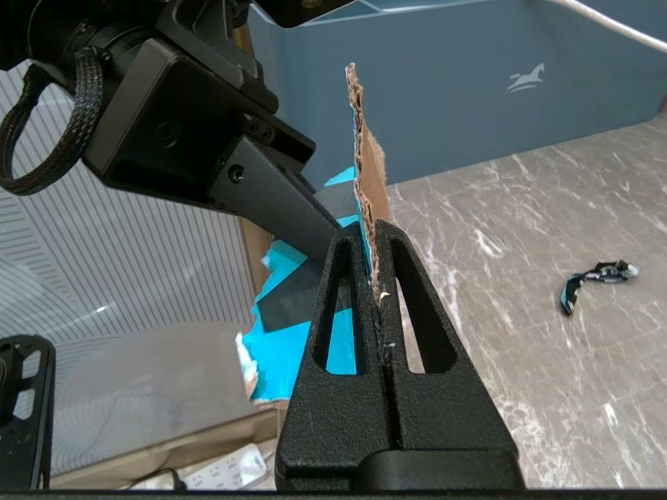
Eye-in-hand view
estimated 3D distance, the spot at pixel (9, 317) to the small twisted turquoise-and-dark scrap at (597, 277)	803mm
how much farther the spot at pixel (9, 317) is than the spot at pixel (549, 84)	211mm
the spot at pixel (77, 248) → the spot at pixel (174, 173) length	579mm
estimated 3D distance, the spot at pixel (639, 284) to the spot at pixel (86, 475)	1138mm
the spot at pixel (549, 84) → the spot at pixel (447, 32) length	161mm
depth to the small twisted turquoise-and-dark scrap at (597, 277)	377mm
